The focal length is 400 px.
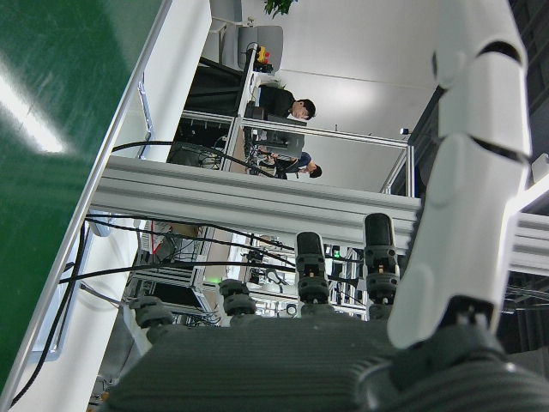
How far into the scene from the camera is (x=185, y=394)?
0.08m

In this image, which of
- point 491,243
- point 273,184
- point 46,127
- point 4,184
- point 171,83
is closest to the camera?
point 491,243

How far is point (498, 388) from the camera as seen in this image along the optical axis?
0.247 feet

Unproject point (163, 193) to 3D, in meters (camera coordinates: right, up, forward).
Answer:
(-0.123, 0.017, 0.434)

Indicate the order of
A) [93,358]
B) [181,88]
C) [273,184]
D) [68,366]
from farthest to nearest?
[181,88], [93,358], [68,366], [273,184]

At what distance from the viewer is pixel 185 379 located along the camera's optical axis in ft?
0.29

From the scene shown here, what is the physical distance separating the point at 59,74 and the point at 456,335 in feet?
0.80

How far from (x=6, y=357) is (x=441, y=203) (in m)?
0.25

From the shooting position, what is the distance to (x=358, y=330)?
0.11 meters

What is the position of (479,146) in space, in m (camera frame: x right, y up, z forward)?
(0.046, 0.014, 0.089)

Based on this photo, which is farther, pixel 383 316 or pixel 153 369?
pixel 383 316

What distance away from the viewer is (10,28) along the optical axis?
185 millimetres

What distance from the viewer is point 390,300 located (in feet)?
0.69

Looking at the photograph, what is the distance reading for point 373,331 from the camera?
104 mm

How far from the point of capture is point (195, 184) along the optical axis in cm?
44.2

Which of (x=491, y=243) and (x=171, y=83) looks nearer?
(x=491, y=243)

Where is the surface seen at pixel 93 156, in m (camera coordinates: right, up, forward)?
(-0.131, 0.038, 0.287)

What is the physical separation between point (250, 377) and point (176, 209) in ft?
1.19

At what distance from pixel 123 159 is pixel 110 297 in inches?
26.34

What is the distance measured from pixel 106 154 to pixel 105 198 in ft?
0.48

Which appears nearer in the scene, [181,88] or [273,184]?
[273,184]

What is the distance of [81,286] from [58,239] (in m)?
0.65

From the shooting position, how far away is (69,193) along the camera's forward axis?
0.26 m
